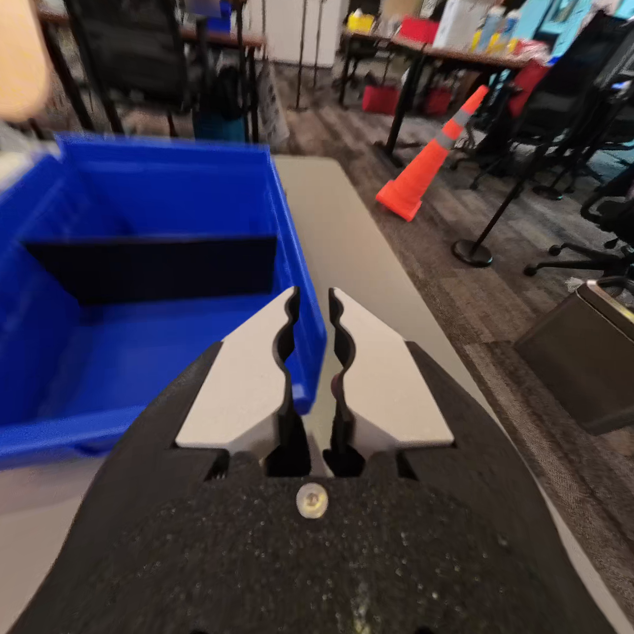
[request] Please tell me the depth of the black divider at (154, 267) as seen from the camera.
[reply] about 23.8 cm
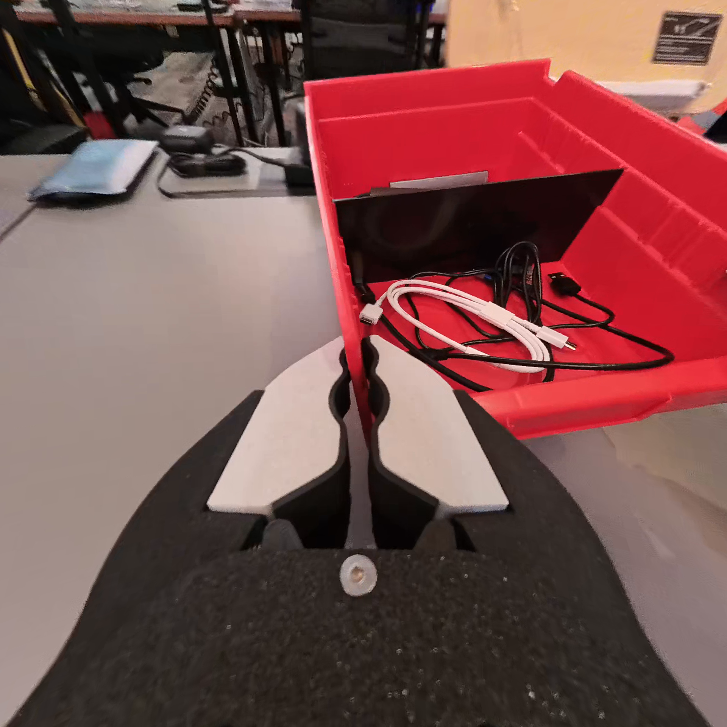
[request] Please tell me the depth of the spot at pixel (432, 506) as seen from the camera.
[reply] about 6.3 cm
